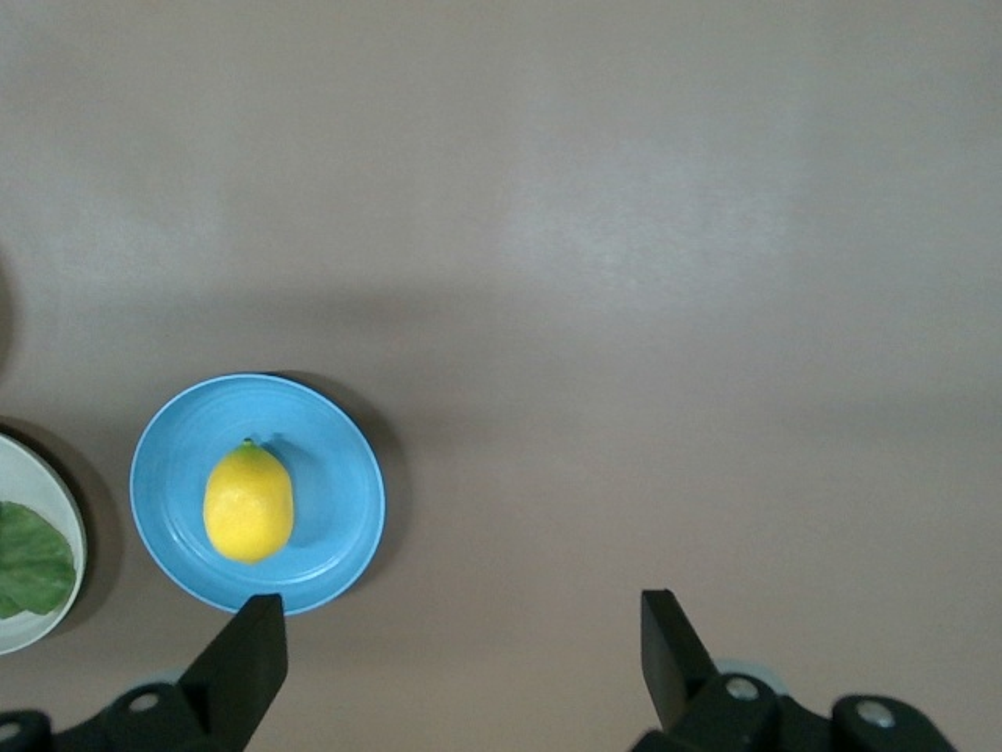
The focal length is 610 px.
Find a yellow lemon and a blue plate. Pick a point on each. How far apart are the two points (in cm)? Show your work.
Yellow lemon: at (249, 502), depth ≈ 43.1 cm
Blue plate: at (338, 466), depth ≈ 48.1 cm
Offset in the image plane ≈ 5.4 cm
Depth offset = 48.1 - 43.1 = 5.0 cm
Straight-line distance = √(offset in the image plane² + depth offset²) = √(5.4² + 5.0²) = 7.4 cm
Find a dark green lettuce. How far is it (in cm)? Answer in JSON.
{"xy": [28, 561], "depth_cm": 48.6}
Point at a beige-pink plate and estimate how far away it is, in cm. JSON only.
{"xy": [36, 475], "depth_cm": 47.8}
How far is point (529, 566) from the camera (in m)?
0.505
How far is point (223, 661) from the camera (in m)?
0.116
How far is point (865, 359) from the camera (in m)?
0.470
